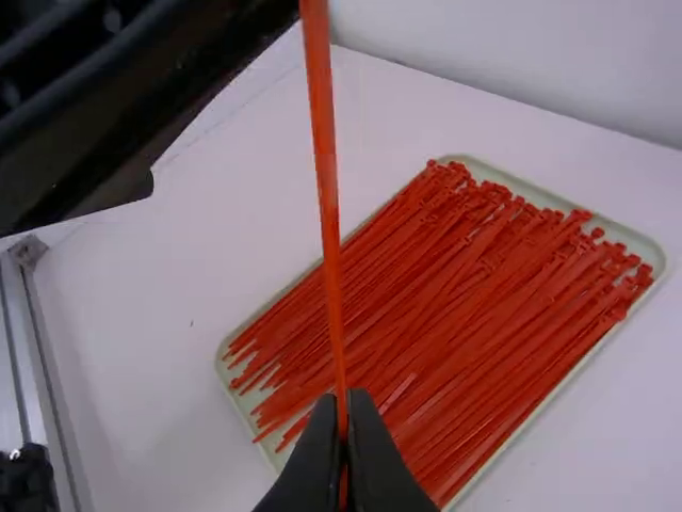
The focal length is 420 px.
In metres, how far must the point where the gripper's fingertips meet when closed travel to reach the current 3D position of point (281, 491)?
0.039

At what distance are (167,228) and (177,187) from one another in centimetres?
9.0

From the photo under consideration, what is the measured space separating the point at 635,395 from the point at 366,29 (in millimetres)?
679

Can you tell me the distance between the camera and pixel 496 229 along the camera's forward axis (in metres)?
0.421

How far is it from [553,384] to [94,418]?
0.457 meters

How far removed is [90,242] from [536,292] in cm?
63.0

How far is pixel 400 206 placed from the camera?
0.484m

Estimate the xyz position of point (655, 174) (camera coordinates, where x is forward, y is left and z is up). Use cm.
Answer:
(41.9, -31.8, 8.8)

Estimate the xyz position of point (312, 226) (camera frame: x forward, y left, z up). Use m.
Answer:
(0.516, 0.036, 0.042)

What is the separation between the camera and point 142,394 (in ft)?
1.467

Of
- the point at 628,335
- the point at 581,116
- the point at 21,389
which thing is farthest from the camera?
the point at 581,116

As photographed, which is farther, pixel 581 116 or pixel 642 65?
pixel 581 116

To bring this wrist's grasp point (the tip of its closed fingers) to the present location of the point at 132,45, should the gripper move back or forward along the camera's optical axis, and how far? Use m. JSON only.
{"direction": "back", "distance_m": 0.049}

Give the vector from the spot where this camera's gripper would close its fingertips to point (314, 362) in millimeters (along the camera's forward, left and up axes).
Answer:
(310, 27, -63)

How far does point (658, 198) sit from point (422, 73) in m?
0.384

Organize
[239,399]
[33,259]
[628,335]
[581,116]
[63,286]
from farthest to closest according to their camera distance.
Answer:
[33,259] > [63,286] > [581,116] > [239,399] > [628,335]

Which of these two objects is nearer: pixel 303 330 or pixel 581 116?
pixel 303 330

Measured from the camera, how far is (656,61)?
0.409 meters

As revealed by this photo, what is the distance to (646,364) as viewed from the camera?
1.054ft

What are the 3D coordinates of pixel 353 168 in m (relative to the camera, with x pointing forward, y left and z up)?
(0.561, -0.015, 0.124)

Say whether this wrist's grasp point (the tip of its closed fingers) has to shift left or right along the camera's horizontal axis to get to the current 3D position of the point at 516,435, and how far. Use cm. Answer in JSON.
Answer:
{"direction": "right", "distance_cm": 13.1}

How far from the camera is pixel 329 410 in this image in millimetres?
81

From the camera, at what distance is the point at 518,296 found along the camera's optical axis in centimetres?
37.7

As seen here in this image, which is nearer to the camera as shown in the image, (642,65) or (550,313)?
(550,313)

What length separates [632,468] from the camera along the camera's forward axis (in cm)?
28.6

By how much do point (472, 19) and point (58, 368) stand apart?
0.686 metres

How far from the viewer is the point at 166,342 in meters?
0.478
